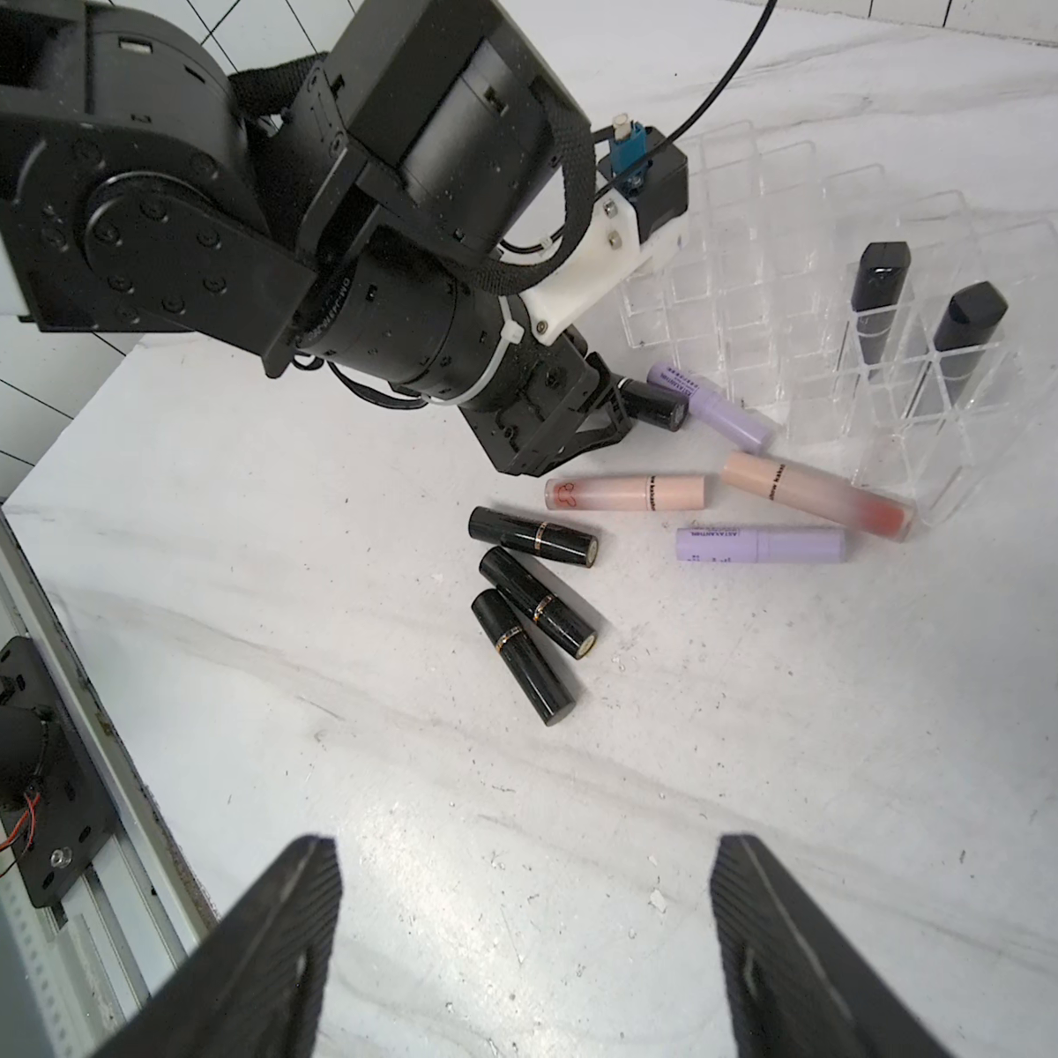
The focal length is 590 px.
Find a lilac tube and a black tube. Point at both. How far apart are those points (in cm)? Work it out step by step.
Lilac tube: pixel (720, 413), depth ≈ 33.8 cm
Black tube: pixel (503, 629), depth ≈ 33.3 cm
Gap across the image ≈ 16.8 cm
Depth gap = 33.8 − 33.3 = 0.5 cm
Total distance = √(gap across the image² + depth gap²) = √(16.8² + 0.5²) = 16.8 cm
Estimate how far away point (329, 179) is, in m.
0.160
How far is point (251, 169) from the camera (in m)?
0.159
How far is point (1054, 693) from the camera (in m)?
0.255
